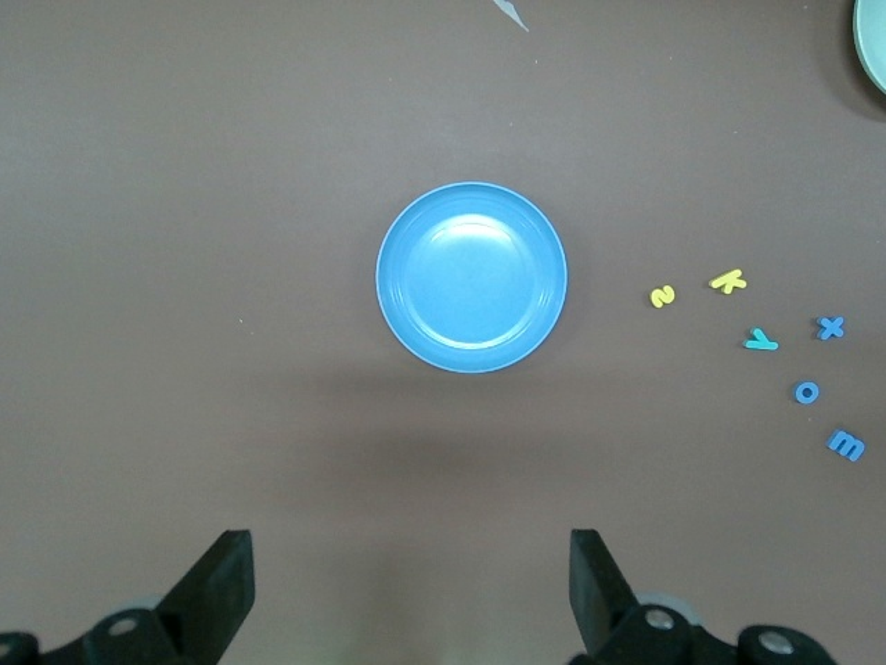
In the gripper's frame, what is the left/right and up/down move toward the blue plate located at (472, 259)? Tell me briefly.
=> Roughly 3.6 centimetres right and 11.0 centimetres up.
The blue plate located at (472, 259): how far in front of the fingers, along the direction the hand points? Tell me briefly.
=> Still 41.5 centimetres.
